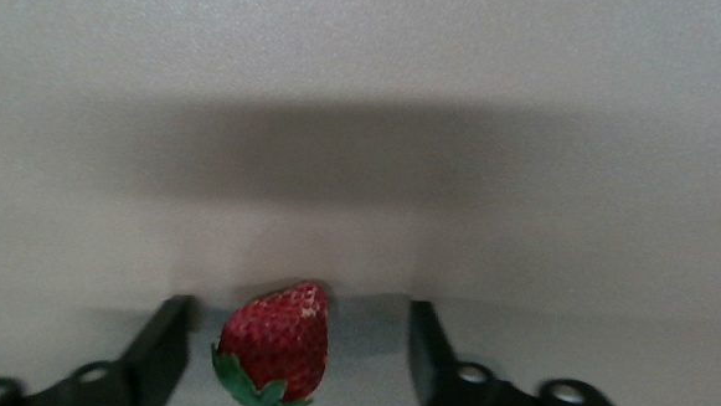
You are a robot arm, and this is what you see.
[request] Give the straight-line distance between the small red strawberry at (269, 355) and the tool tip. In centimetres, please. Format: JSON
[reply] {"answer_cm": 3.8}
